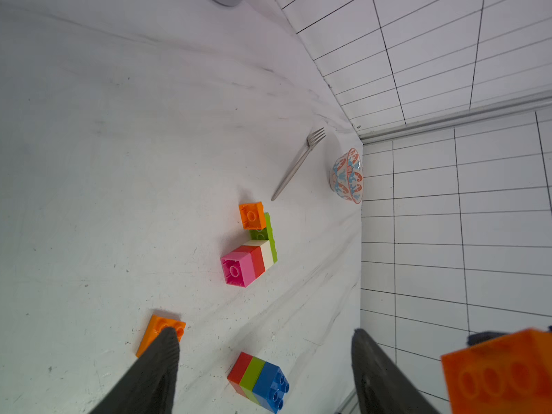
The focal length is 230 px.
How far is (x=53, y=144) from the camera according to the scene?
15.4 centimetres

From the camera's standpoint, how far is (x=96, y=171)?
17.4cm

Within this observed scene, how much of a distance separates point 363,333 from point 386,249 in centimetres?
73.4

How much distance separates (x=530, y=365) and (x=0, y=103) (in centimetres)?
31.9

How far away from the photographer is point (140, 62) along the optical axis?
0.680 feet

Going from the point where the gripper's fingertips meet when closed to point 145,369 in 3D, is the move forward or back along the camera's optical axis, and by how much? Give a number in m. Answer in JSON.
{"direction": "back", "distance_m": 0.024}

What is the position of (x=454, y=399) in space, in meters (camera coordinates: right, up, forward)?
(0.104, -0.105, 0.139)

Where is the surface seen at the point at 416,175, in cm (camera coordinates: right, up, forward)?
(44.2, 9.3, 75.3)

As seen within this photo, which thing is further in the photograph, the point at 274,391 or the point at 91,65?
the point at 274,391

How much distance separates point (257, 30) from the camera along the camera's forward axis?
0.360 meters

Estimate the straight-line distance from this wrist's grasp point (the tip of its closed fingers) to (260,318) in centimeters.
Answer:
25.2

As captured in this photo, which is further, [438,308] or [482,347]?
[438,308]

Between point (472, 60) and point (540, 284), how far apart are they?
0.508 metres

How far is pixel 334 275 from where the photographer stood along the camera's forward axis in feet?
1.829

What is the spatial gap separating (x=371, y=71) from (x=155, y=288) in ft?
2.078

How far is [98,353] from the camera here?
16.9 centimetres

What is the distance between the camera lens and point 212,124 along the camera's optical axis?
27.4cm

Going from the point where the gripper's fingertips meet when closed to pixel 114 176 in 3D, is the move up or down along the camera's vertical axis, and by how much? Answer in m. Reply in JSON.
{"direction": "up", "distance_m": 0.074}

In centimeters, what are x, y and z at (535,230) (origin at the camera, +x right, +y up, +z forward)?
(62.9, -5.3, 58.6)

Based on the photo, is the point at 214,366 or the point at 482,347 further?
the point at 214,366

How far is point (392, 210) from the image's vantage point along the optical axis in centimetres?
76.8

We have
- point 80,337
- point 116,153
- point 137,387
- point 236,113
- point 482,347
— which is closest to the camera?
point 137,387

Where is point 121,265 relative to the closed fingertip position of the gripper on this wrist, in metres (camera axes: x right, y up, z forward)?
(-0.123, 0.006, 0.090)

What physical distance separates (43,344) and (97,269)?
5.0cm

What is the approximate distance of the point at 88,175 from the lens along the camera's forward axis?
17.0 centimetres

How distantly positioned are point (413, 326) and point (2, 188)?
0.834 meters

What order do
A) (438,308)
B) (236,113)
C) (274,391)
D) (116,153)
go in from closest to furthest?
(116,153)
(274,391)
(236,113)
(438,308)
